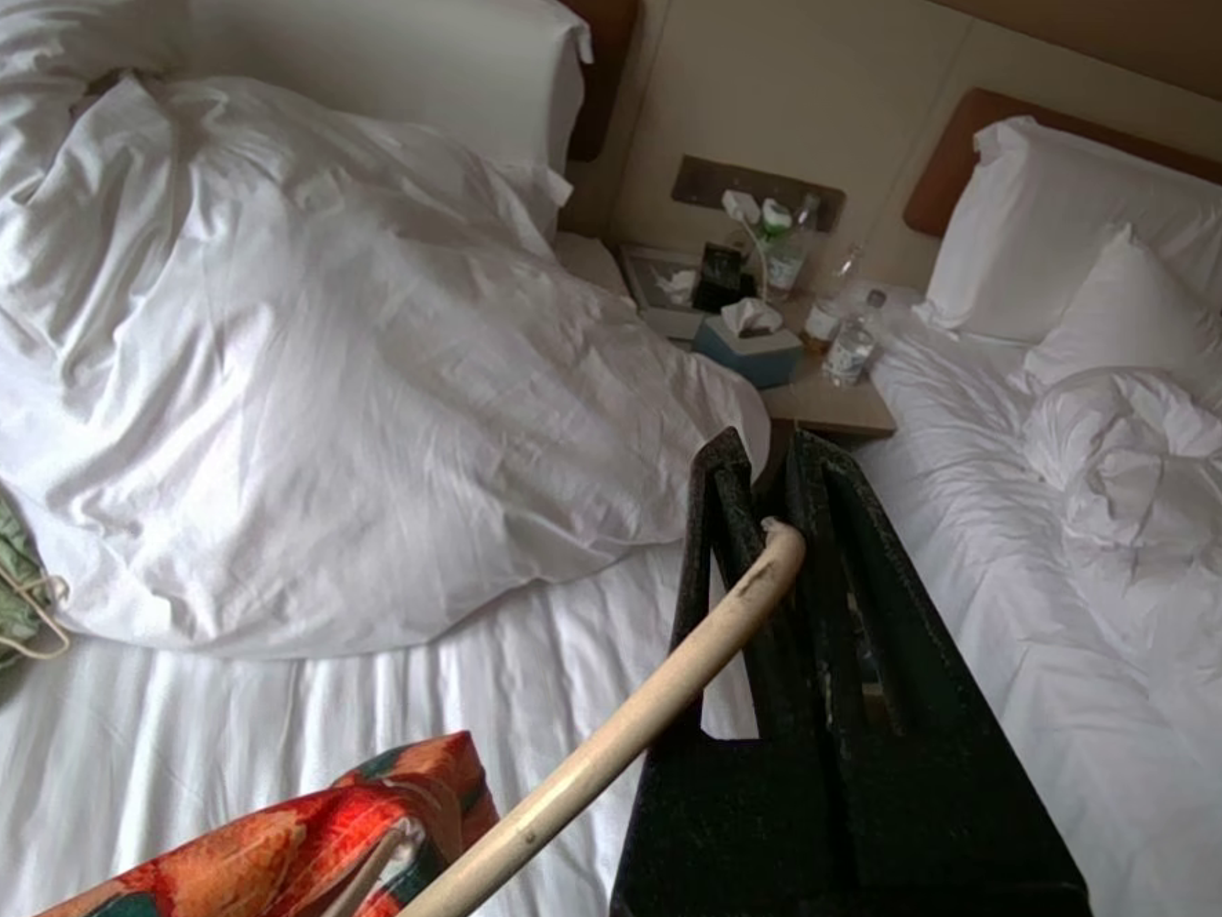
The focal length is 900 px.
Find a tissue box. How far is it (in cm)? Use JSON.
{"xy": [759, 353], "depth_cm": 151.1}
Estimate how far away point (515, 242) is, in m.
1.185
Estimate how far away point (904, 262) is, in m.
1.893
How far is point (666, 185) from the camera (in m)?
1.662
